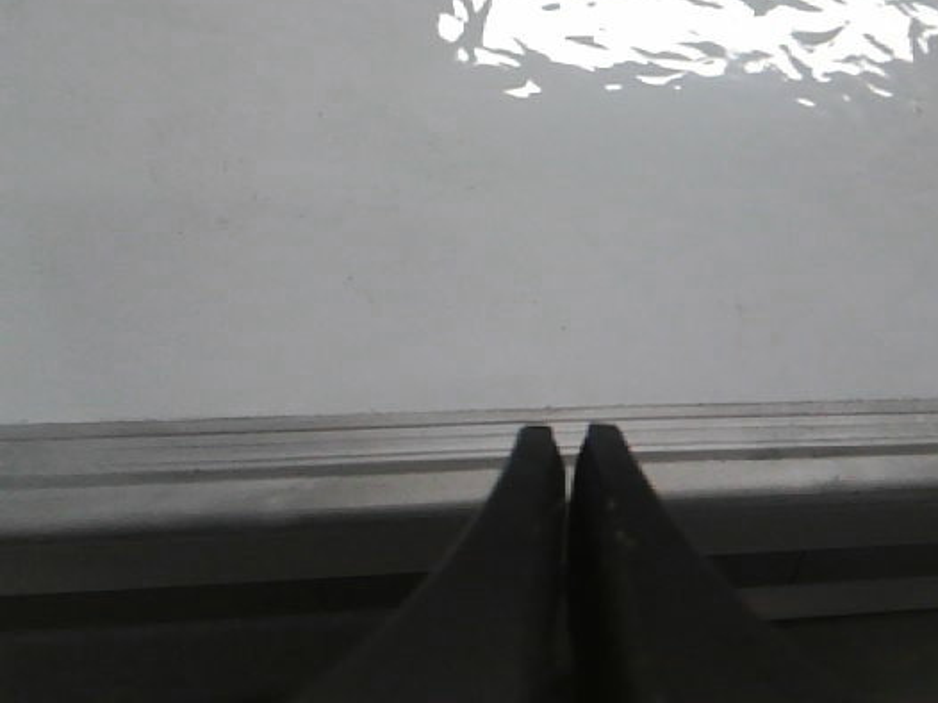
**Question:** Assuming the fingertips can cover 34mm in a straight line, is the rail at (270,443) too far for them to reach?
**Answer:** Yep.

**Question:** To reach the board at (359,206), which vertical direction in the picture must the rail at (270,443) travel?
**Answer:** Up.

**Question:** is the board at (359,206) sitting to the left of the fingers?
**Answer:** Yep.

